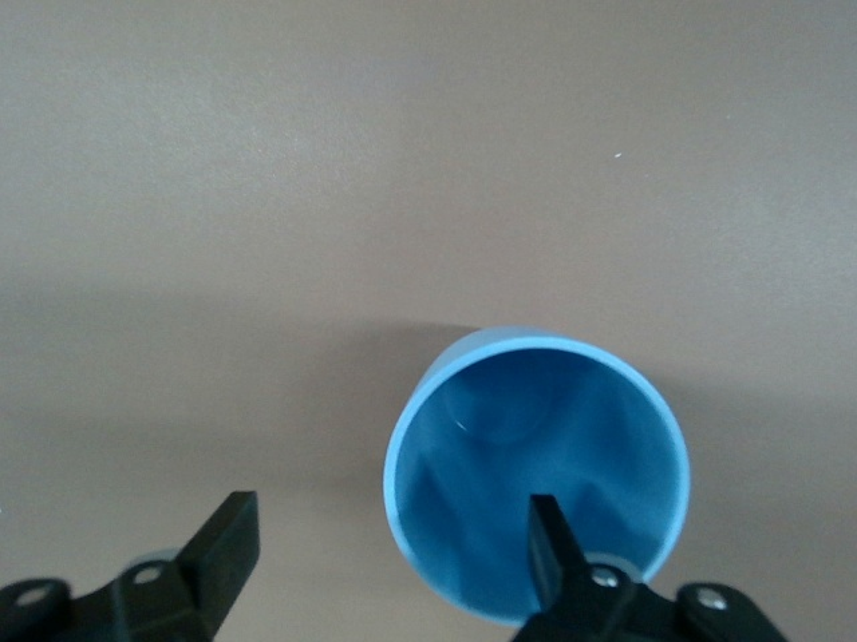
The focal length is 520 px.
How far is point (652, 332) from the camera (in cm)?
23.2
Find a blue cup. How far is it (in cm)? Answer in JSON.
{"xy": [518, 413], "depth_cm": 23.7}
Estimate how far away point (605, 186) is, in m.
0.225
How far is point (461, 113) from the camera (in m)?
0.224
